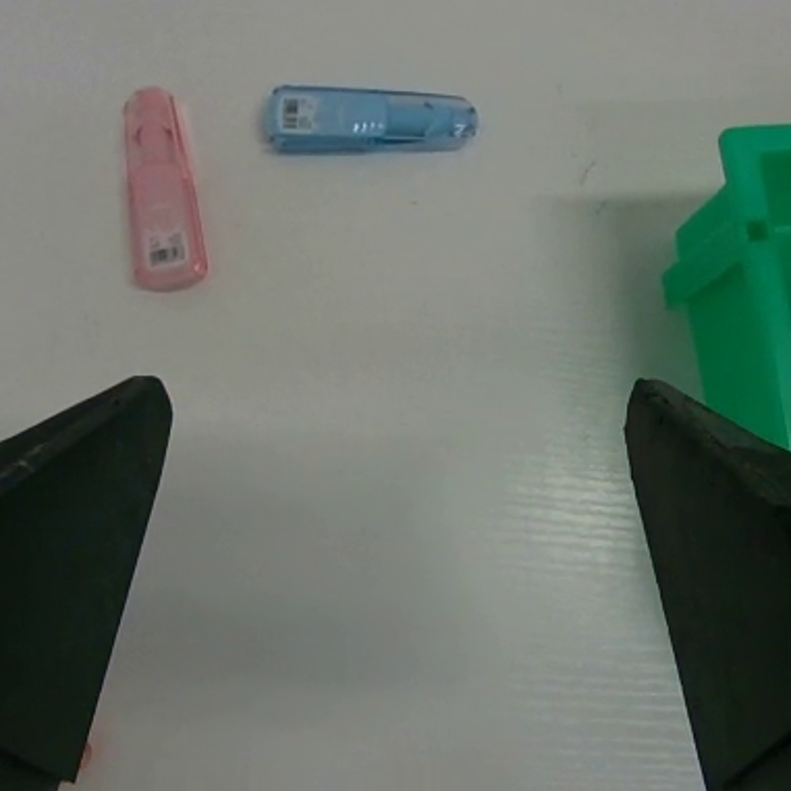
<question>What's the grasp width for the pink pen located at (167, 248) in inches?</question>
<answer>1.0 inches</answer>
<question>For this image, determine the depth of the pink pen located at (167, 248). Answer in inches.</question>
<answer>12.1 inches</answer>
